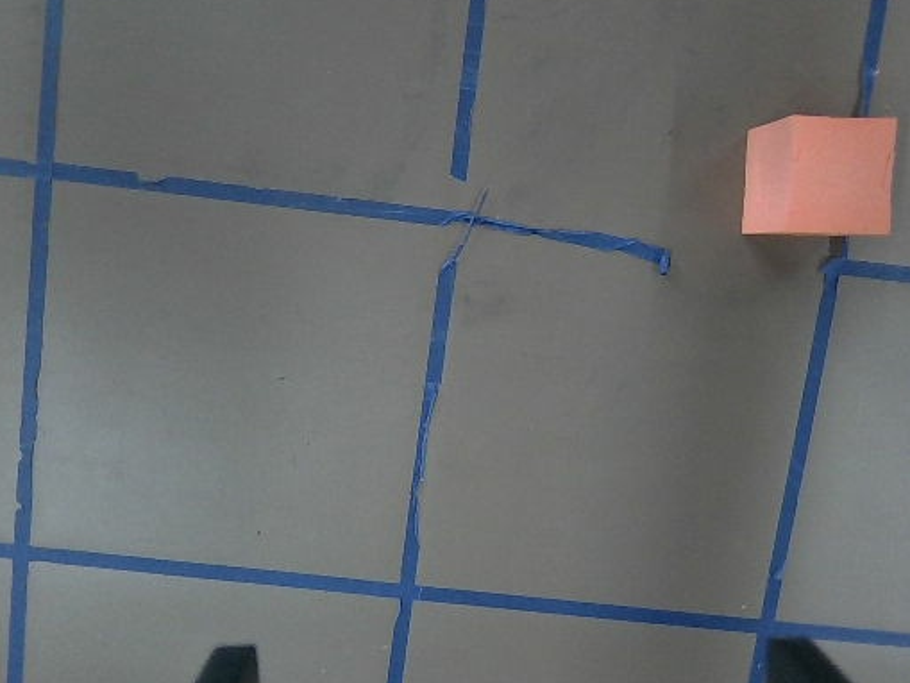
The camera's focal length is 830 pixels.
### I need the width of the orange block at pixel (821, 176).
8.0 cm wide.

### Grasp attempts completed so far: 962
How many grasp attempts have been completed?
So far, 962 grasp attempts have been completed.

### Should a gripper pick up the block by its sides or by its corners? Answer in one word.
Sides

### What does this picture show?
It shows an orange block on a grey surface marked with a grid of blue tape.

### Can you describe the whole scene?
A plain grey surface is divided into a rough grid by strips of blue tape, some of them torn, twisted or broken. An orange block sits near the upper right, over one of the tape lines. Two dark, blurry shapes poke in at the bottom edge, likely the gripper's fingers.

